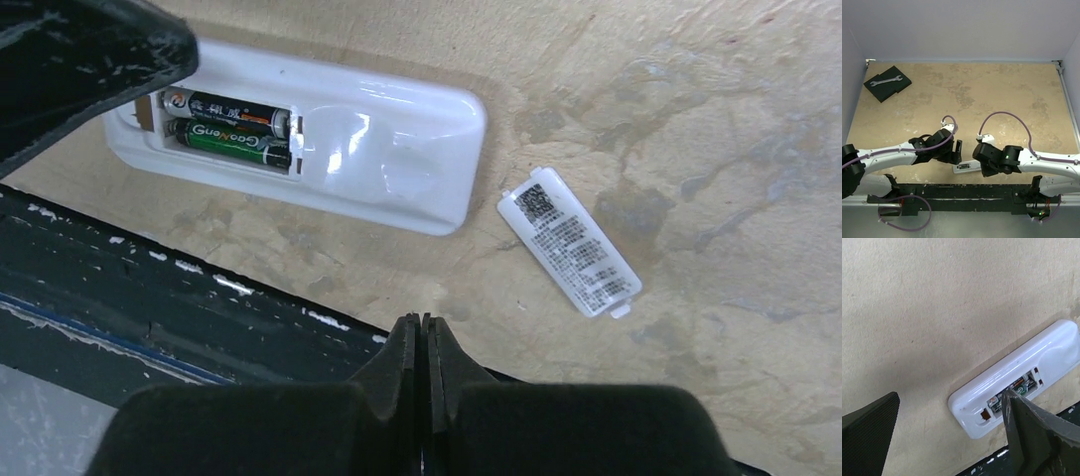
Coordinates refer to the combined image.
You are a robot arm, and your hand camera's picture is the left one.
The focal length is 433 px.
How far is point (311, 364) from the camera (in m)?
0.202
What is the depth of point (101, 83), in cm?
9.4
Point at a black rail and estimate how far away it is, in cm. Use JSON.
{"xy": [150, 287], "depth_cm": 20.0}
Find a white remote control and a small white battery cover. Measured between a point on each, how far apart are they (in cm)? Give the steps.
White remote control: pixel (387, 160), depth ≈ 13.3 cm
Small white battery cover: pixel (569, 241), depth ≈ 15.2 cm
Gap across the image ≈ 6.7 cm
Depth gap = 15.2 − 13.3 = 1.9 cm
Distance = √(gap across the image² + depth gap²) = √(6.7² + 1.9²) = 7.0 cm
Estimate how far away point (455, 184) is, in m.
0.135
